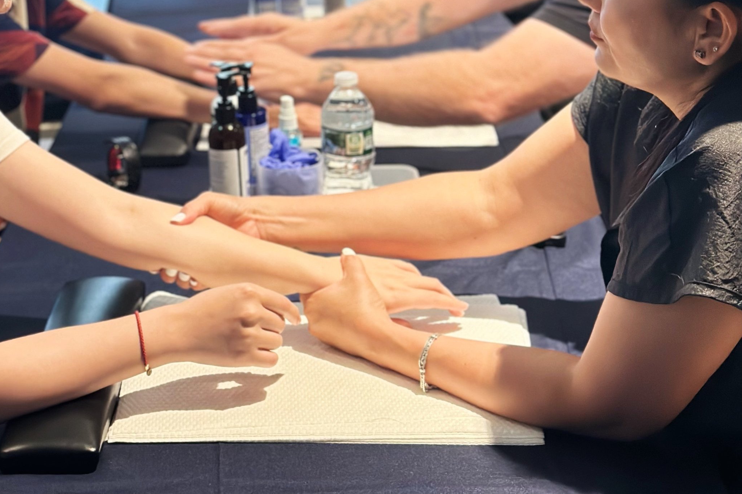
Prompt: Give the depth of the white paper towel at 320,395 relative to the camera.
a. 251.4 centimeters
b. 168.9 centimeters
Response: b

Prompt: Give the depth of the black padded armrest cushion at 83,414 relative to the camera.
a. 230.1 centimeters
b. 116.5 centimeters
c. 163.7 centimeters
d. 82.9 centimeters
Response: c

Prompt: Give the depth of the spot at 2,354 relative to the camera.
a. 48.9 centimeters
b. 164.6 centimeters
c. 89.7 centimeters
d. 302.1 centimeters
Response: b

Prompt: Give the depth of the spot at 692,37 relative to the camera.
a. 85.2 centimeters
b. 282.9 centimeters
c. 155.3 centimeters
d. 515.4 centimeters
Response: c

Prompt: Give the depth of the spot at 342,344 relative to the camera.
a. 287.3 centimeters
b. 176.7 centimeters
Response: b

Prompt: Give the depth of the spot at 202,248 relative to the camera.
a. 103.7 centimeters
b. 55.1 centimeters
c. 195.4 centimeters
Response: c

